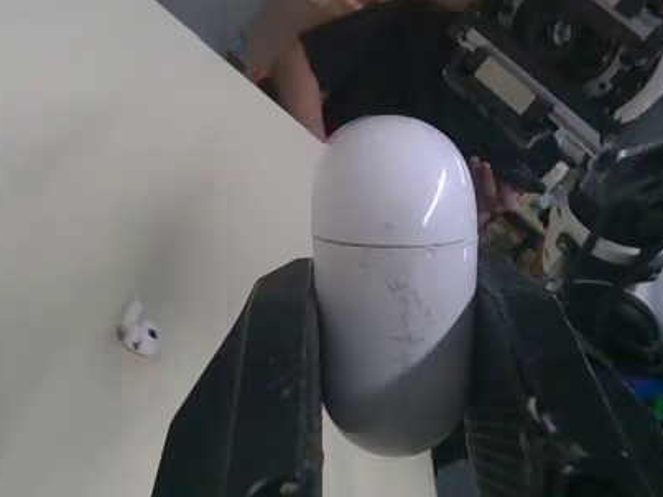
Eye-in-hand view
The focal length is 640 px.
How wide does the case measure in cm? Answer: 2.0 cm
